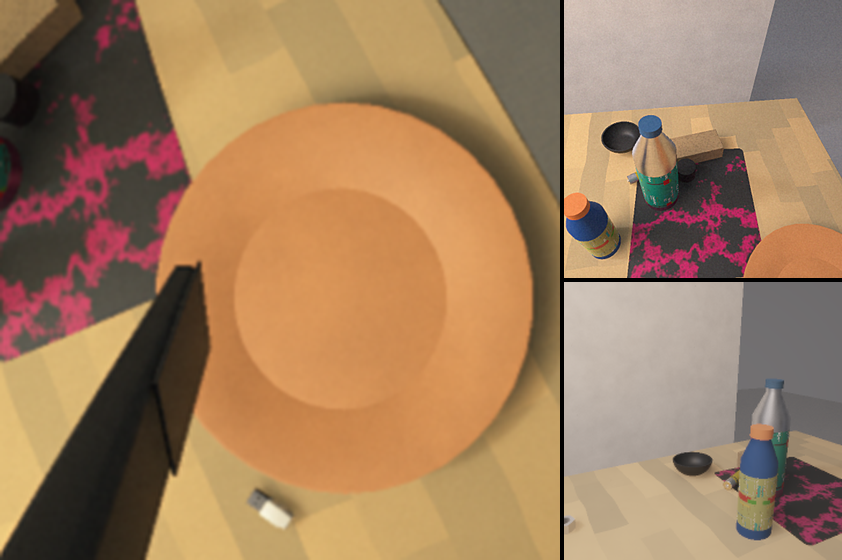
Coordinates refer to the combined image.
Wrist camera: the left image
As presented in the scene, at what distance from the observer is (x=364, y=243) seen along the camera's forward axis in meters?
0.429

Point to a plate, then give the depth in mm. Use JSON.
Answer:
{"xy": [352, 296], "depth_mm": 433}

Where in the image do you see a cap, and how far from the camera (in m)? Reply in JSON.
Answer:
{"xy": [11, 99], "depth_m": 0.506}

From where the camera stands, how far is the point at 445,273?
1.347ft

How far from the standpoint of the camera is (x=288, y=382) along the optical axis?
1.472 feet

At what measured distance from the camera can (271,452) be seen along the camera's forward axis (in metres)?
0.442

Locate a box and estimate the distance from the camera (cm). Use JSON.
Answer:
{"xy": [18, 26], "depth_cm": 50.1}

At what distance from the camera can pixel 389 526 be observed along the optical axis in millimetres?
430

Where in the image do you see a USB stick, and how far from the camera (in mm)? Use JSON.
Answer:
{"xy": [271, 507], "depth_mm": 450}

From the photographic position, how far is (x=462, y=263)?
1.321 feet

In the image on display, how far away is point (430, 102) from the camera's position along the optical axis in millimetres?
417
